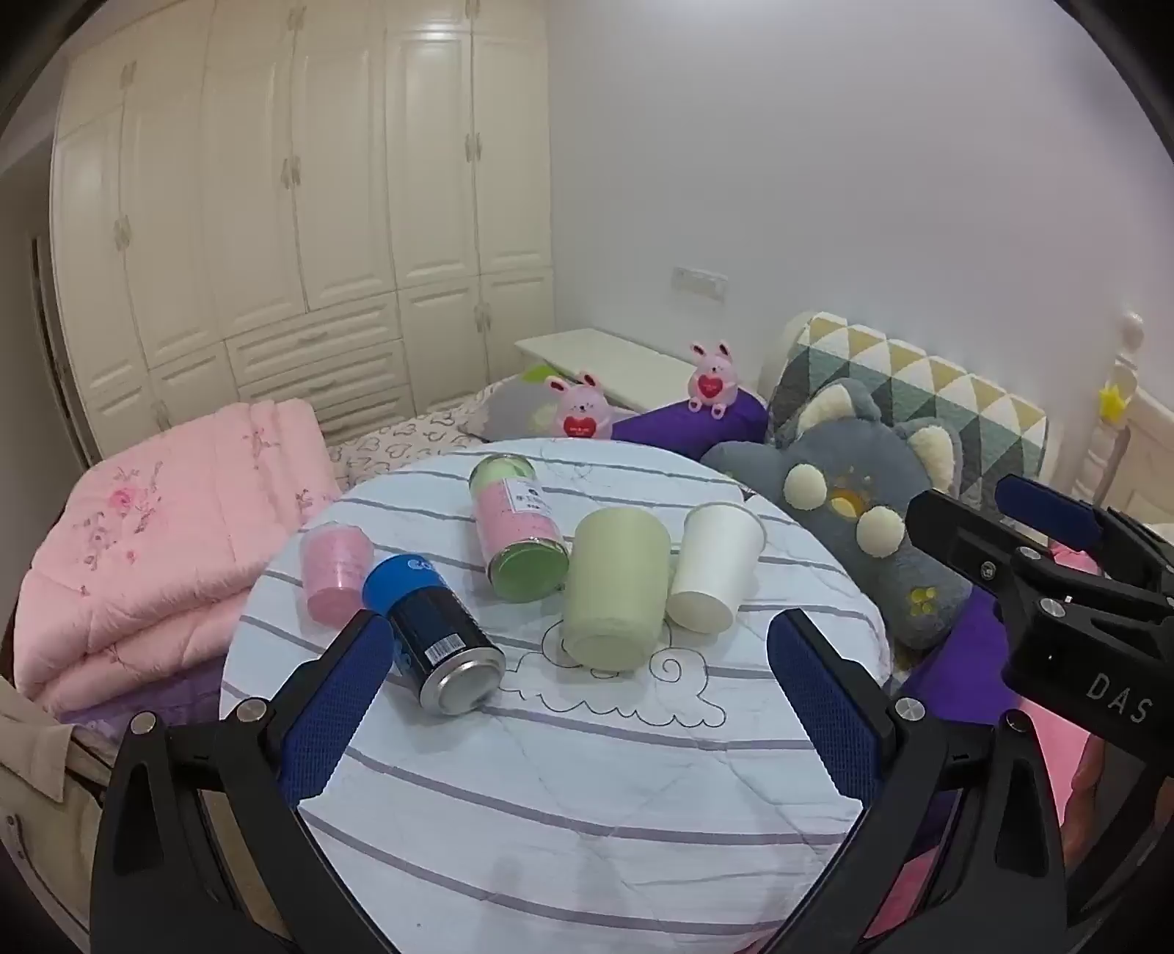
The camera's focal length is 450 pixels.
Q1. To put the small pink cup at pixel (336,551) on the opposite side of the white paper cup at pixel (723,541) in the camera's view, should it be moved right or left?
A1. right

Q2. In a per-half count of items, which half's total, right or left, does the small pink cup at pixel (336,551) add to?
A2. left

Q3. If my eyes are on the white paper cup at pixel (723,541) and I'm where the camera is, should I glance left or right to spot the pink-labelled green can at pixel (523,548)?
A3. left

